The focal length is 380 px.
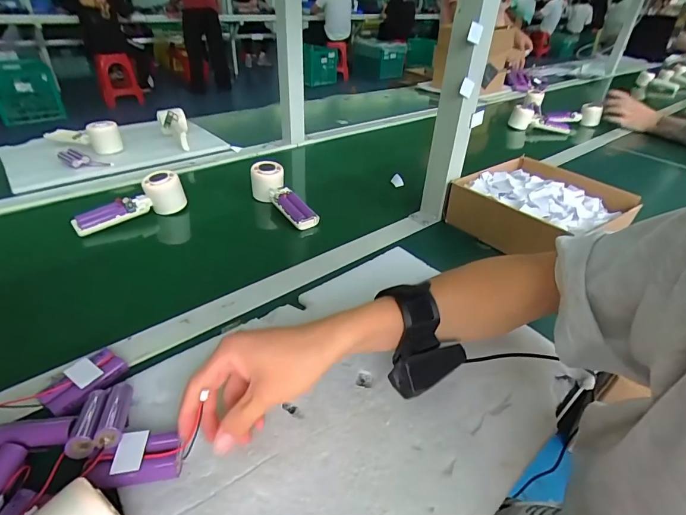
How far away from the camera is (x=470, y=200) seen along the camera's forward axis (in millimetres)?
575

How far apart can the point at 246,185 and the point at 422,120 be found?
716 millimetres

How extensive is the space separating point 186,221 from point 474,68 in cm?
50.3

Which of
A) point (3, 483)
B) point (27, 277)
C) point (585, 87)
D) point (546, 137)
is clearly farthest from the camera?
point (585, 87)

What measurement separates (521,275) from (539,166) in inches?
16.74

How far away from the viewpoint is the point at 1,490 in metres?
0.27

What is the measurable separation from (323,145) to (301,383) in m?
0.79

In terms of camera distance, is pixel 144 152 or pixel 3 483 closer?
pixel 3 483

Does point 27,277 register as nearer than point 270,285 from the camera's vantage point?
No

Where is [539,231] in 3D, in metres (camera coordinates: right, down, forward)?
(0.259, -0.034, 0.506)

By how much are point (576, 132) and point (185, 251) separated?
117.5 centimetres

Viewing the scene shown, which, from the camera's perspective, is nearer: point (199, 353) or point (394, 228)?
point (199, 353)

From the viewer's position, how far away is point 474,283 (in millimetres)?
362

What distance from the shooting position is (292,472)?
0.30 m

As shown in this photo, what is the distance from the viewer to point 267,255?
2.397 feet

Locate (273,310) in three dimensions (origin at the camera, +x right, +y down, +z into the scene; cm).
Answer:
(-7.9, 6.1, 44.0)

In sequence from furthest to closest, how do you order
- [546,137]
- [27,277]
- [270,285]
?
1. [546,137]
2. [27,277]
3. [270,285]

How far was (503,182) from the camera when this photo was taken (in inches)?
23.80

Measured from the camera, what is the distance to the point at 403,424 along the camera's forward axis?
13.21 inches

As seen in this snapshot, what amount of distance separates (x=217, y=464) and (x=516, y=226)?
1.497ft

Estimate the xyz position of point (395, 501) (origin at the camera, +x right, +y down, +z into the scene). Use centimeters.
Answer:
(3.9, 18.1, 28.5)

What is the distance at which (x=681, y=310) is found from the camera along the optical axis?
24.4 cm

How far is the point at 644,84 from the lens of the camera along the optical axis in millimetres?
1839
